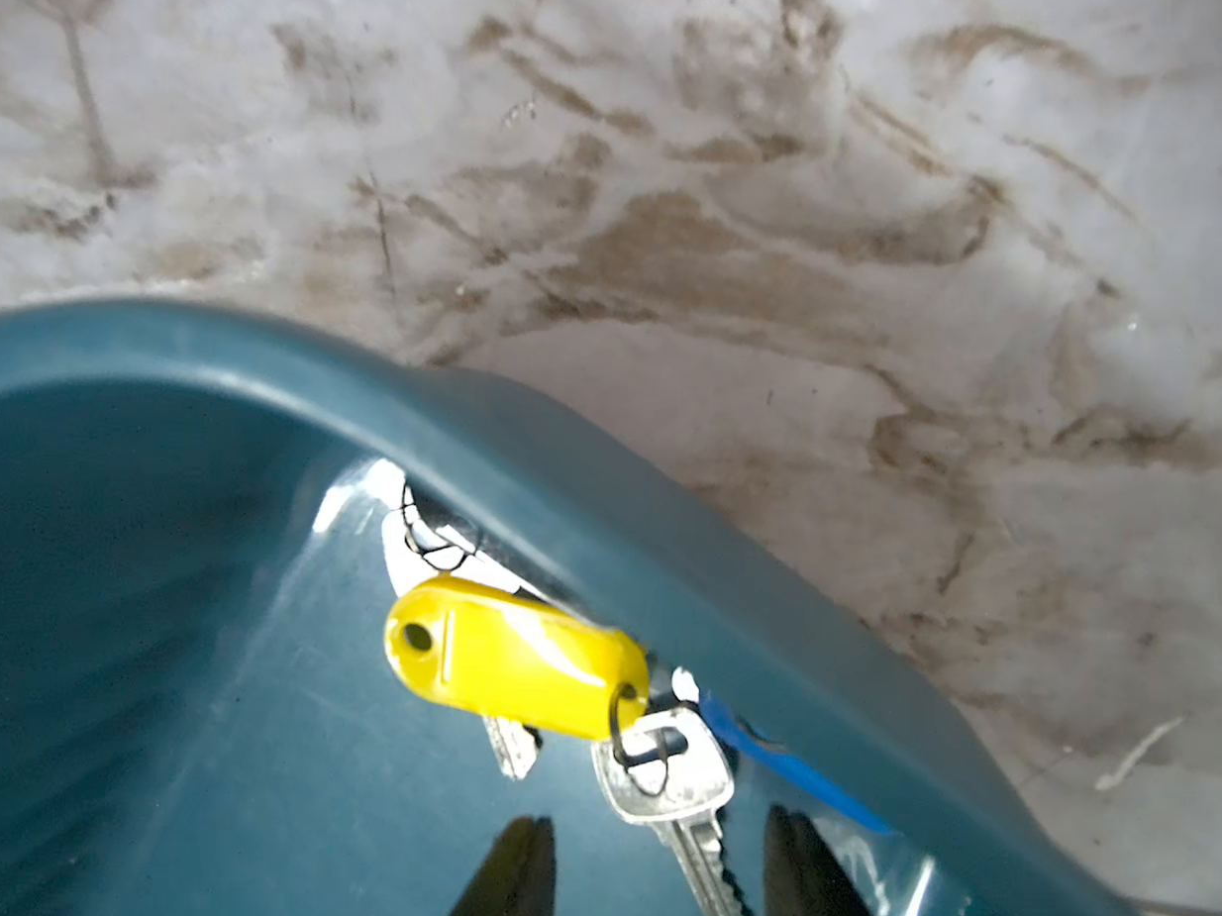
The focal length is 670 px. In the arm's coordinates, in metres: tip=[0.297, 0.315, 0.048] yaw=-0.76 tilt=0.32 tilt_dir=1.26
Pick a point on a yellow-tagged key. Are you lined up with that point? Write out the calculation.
Yellow-tagged key: at (487, 653)
Going straight down, the gripper lands at: (684, 751)
Offset right in the picture ≈ -0.034 m
Offset up in the picture ≈ 0.017 m
Picture right, in the arm's axes = (cos(yaw), sin(yaw)) = (cos(-0.76), sin(-0.76)) = (0.725, -0.689)
Picture up, in the arm's axes = (-sin(yaw), cos(yaw)) = (0.689, 0.725)
Move = offset right · picture right + offset up · picture up = -0.034 · (0.725, -0.689) + 0.017 · (0.689, 0.725) = (-0.013, 0.036) m
Goal = tip + move = (0.297, 0.315) + (-0.013, 0.036) = (0.284, 0.351) m
Length of the move = √((-0.013)² + 0.036²) = 0.038 m
Lined up (within 0.02 m)? 0.038 ≥ 0.02, so no
